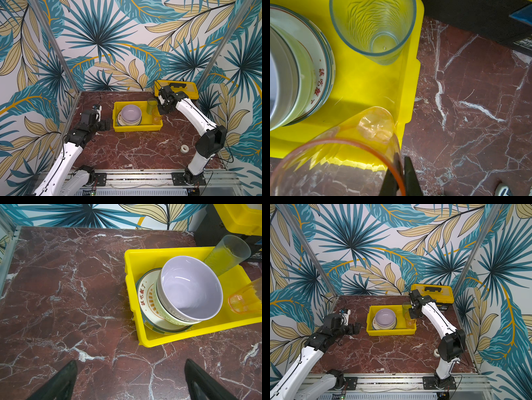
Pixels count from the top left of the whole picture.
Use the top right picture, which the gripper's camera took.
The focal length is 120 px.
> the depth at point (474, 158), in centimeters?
30.1
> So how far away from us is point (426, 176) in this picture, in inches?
11.7
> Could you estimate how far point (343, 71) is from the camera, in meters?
0.250
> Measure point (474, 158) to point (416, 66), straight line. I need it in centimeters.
28.3
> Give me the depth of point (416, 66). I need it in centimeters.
16.7
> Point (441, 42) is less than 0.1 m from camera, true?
No.
